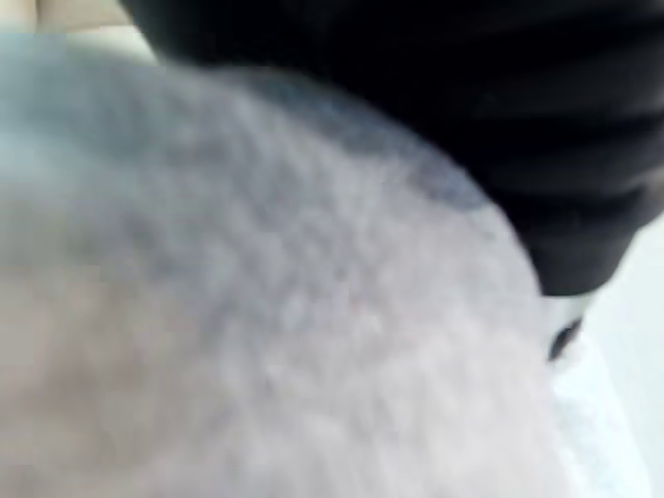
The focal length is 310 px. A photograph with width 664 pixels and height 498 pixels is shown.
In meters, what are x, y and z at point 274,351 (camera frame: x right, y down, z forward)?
(-0.009, 0.012, 0.041)

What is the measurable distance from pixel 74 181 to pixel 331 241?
0.104 feet

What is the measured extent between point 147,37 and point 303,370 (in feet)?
0.273

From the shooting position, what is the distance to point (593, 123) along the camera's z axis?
2.57 inches

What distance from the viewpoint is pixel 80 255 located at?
36 millimetres

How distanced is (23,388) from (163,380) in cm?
1.3

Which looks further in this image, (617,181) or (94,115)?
(617,181)

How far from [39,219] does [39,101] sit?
1.5cm

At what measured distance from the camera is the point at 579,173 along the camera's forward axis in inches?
2.91

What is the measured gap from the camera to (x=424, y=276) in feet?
0.169

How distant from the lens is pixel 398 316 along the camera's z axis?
0.159 feet

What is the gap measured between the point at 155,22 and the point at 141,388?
7.7cm

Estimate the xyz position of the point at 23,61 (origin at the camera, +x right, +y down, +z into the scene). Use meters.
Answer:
(-0.038, -0.024, 0.037)

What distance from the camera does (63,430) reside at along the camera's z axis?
33 millimetres

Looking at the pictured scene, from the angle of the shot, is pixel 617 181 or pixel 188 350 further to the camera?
pixel 617 181

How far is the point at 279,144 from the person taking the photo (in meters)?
0.046

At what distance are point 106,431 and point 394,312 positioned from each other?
0.125ft

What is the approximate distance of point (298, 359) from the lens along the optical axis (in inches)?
1.64

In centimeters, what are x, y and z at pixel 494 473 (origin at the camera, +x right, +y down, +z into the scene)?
(3.3, 4.6, 6.8)

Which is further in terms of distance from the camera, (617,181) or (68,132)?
(617,181)

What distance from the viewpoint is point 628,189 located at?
2.44 inches
